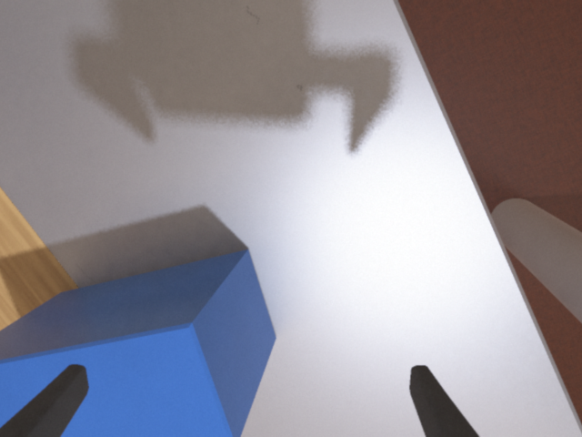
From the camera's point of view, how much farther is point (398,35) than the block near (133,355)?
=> 0.033 m
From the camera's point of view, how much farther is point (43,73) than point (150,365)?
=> 0.063 m
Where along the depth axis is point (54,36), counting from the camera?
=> 0.210 m
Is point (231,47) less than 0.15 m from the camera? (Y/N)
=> N
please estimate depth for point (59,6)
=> 0.206 m
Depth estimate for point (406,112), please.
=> 0.194 m
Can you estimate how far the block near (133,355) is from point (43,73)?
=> 0.152 m
